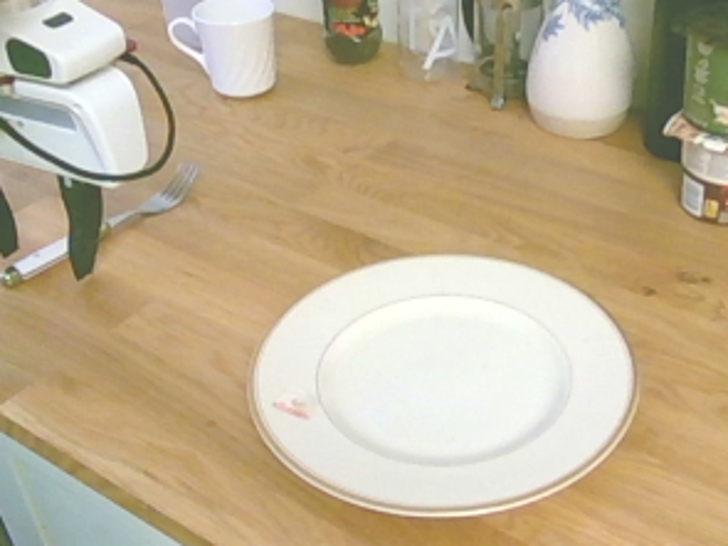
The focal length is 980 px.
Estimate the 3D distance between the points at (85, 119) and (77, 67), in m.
0.03
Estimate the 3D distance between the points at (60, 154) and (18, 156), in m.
0.04
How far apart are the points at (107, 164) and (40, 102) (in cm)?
6.1
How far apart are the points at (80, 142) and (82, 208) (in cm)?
6.2
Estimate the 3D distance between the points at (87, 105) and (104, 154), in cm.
3.5
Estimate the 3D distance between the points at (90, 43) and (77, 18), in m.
0.03
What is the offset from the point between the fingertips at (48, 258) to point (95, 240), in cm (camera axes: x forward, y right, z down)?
-3.2, 4.9, -1.1
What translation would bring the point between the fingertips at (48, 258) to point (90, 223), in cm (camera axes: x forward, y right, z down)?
-4.8, 5.0, -2.2
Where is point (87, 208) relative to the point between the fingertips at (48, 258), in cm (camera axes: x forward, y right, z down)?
-5.8, 5.3, -3.2
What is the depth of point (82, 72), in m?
0.62
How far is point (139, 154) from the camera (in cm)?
67.6
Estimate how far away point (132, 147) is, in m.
0.67
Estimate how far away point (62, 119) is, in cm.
65.5
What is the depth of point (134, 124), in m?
0.67
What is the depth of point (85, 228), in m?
0.71
